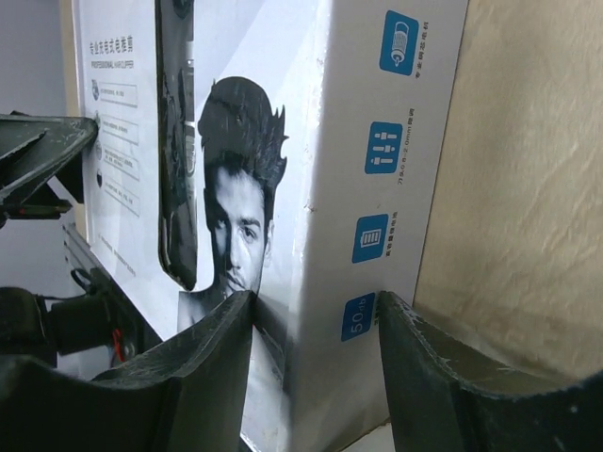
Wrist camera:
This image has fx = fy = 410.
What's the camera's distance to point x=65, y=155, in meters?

0.290 metres.

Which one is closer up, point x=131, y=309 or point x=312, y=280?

Point x=312, y=280.

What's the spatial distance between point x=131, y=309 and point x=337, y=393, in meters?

0.371 metres.

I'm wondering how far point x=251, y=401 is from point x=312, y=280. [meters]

0.057 metres.

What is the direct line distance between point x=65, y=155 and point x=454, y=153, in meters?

0.264 metres.

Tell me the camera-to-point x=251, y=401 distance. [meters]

0.146 metres.

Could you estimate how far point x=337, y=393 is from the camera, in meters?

0.142 metres.

